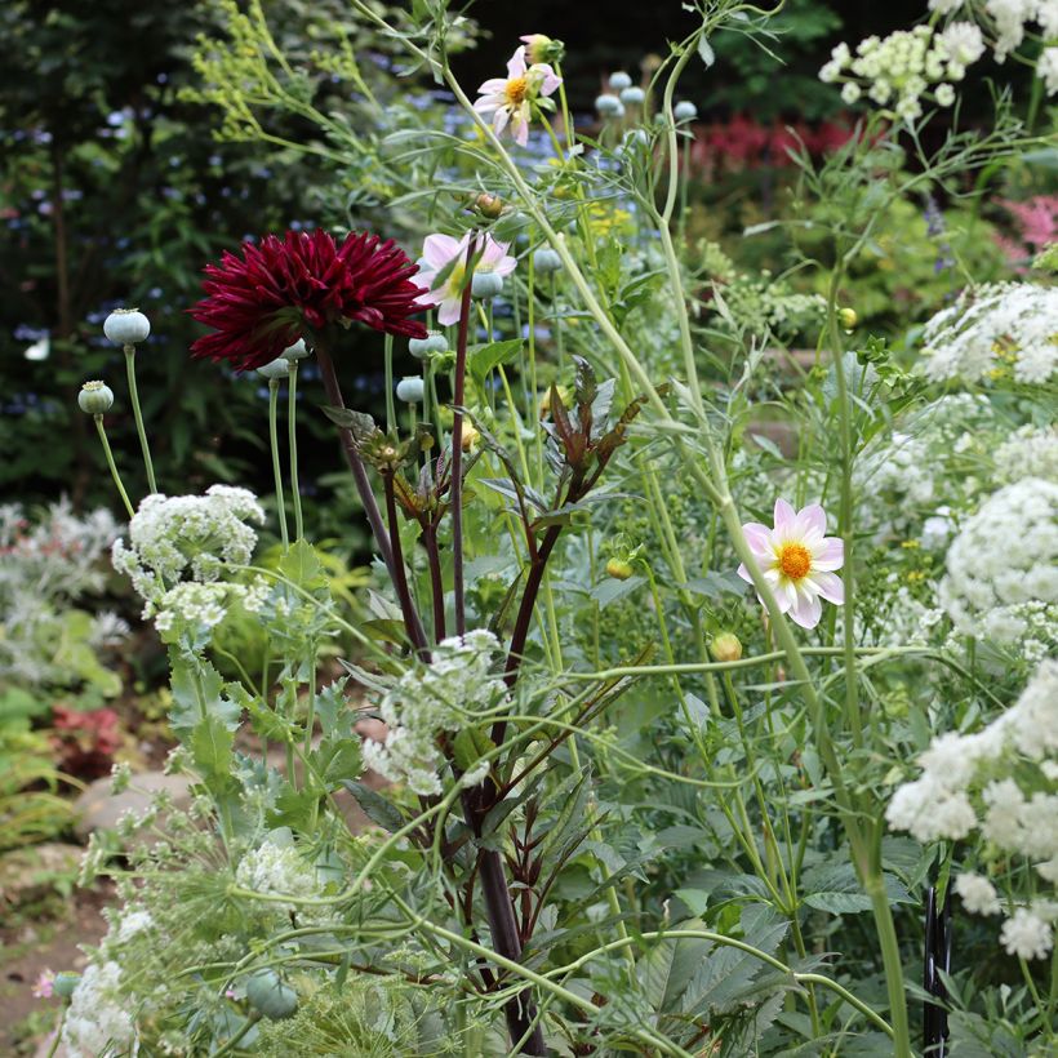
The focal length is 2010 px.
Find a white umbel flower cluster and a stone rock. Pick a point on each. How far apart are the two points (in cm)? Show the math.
White umbel flower cluster: pixel (436, 711), depth ≈ 100.0 cm
Stone rock: pixel (128, 800), depth ≈ 298.6 cm
Offset in the image plane ≈ 63.2 cm
Depth offset = 298.6 - 100.0 = 198.6 cm
Straight-line distance = √(offset in the image plane² + depth offset²) = √(63.2² + 198.6²) = 208.4 cm
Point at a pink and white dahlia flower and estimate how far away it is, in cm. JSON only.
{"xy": [798, 561], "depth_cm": 122.4}
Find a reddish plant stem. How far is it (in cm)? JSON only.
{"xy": [459, 440], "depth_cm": 111.4}
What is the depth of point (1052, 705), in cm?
88.9
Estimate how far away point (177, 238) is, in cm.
383.7
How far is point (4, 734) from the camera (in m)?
2.968
